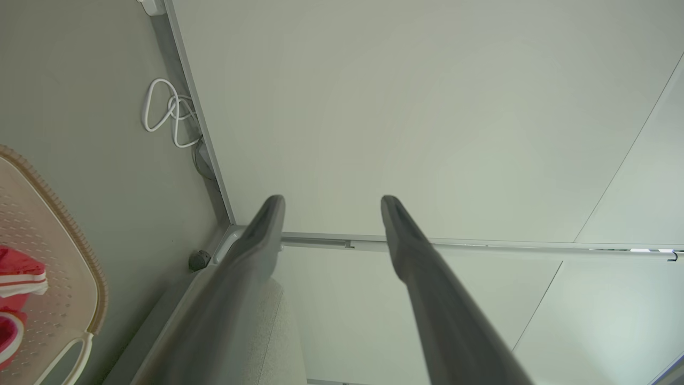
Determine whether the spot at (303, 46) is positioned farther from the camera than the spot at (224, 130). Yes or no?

No.

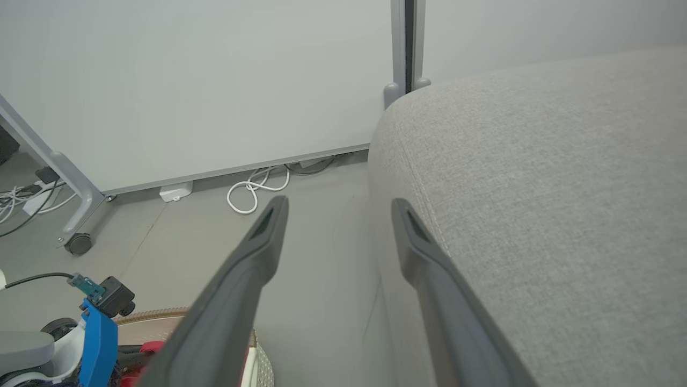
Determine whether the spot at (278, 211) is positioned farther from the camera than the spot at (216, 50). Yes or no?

No.

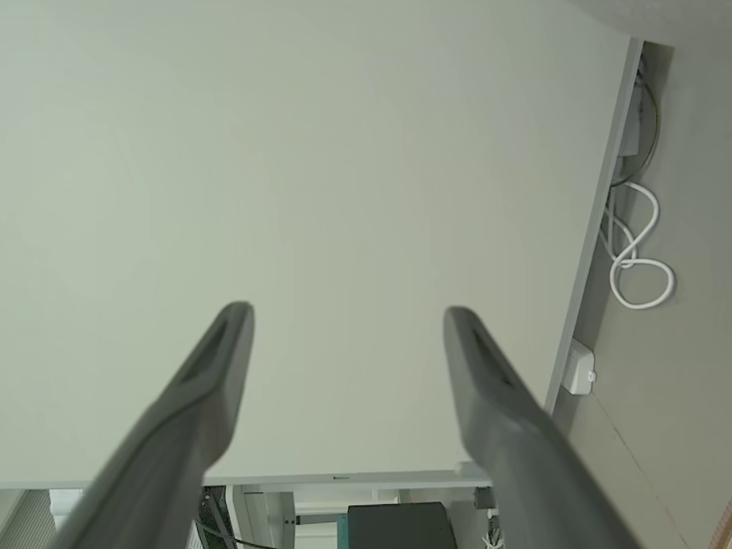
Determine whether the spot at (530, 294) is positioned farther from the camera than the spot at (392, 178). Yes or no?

Yes.

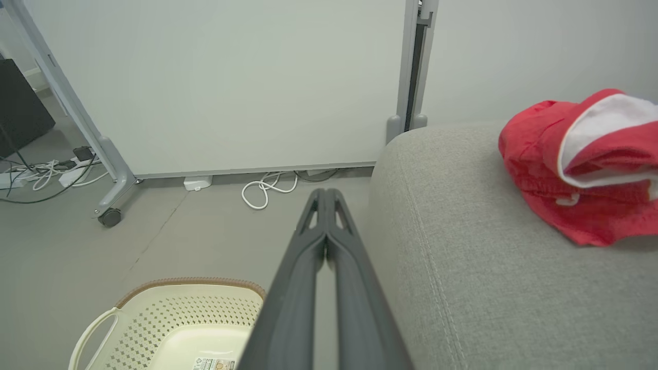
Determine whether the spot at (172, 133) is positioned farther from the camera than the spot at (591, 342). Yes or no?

Yes.

